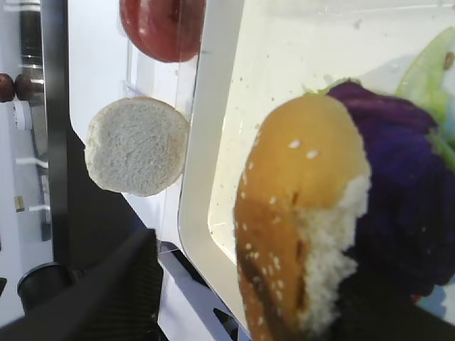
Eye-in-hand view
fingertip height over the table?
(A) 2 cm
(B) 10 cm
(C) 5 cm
(B) 10 cm
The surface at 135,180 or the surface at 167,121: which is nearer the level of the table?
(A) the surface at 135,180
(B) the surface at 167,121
(B) the surface at 167,121
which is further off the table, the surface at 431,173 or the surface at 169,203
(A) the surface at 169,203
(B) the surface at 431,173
(B) the surface at 431,173
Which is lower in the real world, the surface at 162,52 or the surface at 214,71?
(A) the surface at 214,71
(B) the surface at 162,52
(A) the surface at 214,71
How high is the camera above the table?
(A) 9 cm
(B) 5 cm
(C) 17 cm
(C) 17 cm
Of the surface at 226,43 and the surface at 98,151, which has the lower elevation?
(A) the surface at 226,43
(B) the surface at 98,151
(A) the surface at 226,43
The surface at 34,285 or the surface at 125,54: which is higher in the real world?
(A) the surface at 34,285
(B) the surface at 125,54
(A) the surface at 34,285
